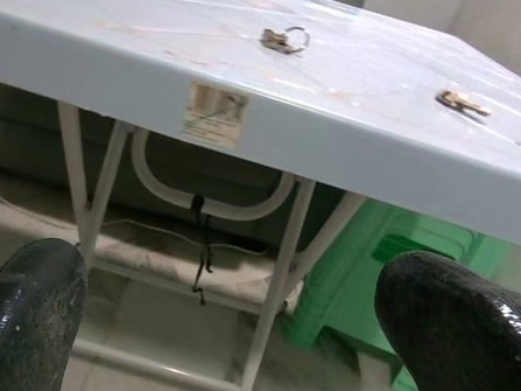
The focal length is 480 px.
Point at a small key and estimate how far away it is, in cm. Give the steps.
Location: (456, 99)
Endpoints: (438, 94), (491, 112)
Apparent size = √((491 − 438)² + (112 − 94)²) = 56 px
Real size ≈ 4.1 cm
Distance from the camera = focal length × real size ÷ apparent size = 480 × 4.1 ÷ 56 = 35.1 cm
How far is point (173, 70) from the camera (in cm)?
26.5
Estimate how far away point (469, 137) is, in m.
0.301
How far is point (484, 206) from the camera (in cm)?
27.4
